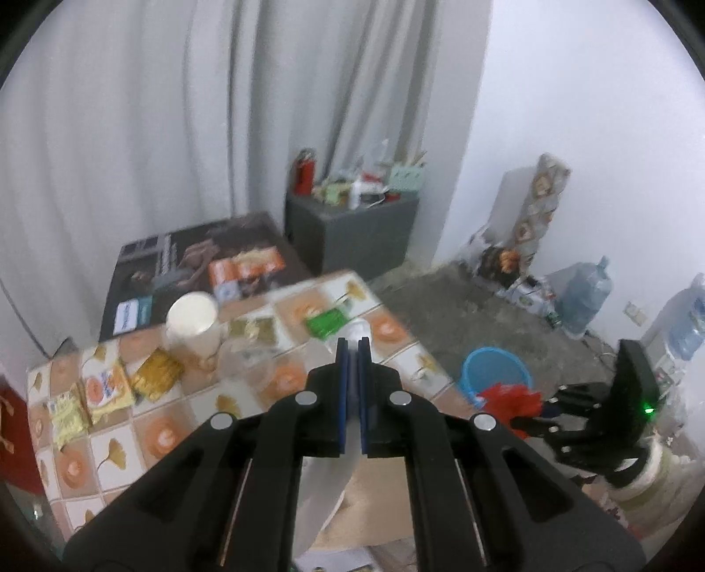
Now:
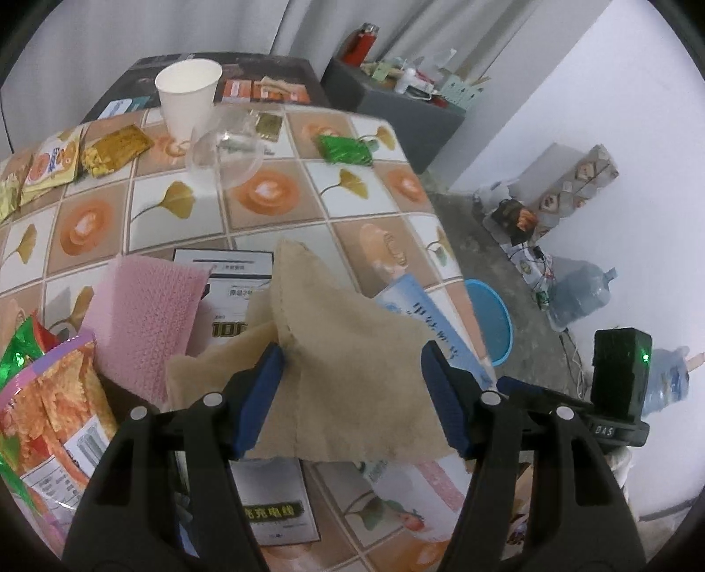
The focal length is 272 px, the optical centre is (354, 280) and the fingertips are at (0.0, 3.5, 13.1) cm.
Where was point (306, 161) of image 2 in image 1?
[304, 346]
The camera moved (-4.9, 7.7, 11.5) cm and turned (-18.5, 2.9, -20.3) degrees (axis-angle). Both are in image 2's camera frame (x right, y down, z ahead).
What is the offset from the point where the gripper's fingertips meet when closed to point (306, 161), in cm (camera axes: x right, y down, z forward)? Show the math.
Same point in image 1: (304, 346)
Lens distortion: too large to triangulate
Depth by eye: about 29.9 cm
Right of the camera: about -5.7 cm
Down from the camera: about -14.2 cm
Offset = (right, down, depth) - fingertips = (-5.7, -14.2, 29.9) - (0.0, 3.5, 13.1) = (-5.7, -17.7, 16.8) cm
Is that point where the fingertips would close? no
